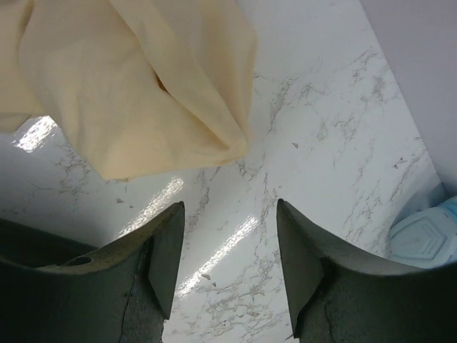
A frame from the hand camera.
The lateral shift required before the jaws line up with the yellow cloth located at (143, 81) is 6 centimetres left.
Ignoring sideways offset, the yellow cloth located at (143, 81) is ahead of the fingertips along the gripper's pointing direction by 8 centimetres.
